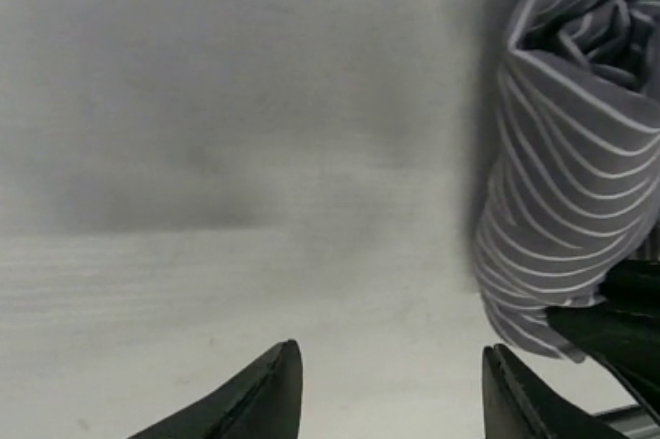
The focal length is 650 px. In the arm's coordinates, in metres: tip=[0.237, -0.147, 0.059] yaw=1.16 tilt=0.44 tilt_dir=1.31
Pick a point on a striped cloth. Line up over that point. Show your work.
Striped cloth: at (581, 153)
Spot straight below the gripper: (326, 223)
Gap right in the image: about 0.049 m
Gap up in the image: about 0.037 m
Image right, in the arm's axes = (cos(yaw), sin(yaw)) = (cos(1.16), sin(1.16)) = (0.399, 0.917)
Image up, in the arm's axes = (-sin(yaw), cos(yaw)) = (-0.917, 0.399)
Move = gap right * image right + gap up * image up = 0.049 * (0.399, 0.917) + 0.037 * (-0.917, 0.399) = (-0.014, 0.060) m
New position = tip + move = (0.237, -0.147) + (-0.014, 0.060) = (0.223, -0.087) m
Length of the move = sqrt((-0.014)^2 + 0.060^2) = 0.062 m
Lined up already (within 0.02 m)? 0.062 >= 0.02, so no
